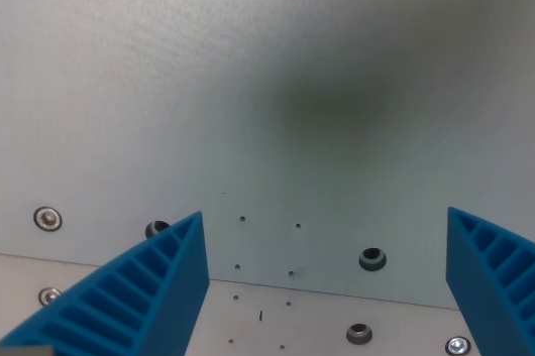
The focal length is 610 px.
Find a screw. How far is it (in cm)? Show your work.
Location: (47, 219)
Endpoints: (33, 219), (62, 219)
Size in the image = 62 - 33 = 29 px
Actual size ≈ 1.8 cm
Distance = focal length × actual size / size in the image = 610 × 1.8 / 29 = 37.9 cm
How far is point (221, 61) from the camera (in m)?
0.357
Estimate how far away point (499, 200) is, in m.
0.393
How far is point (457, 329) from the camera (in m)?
0.429
